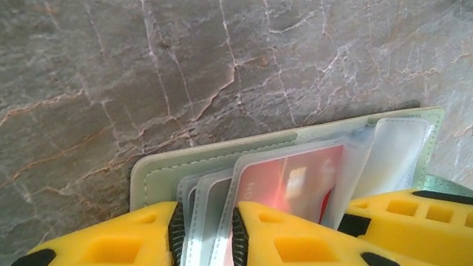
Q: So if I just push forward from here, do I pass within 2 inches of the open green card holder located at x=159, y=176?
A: yes
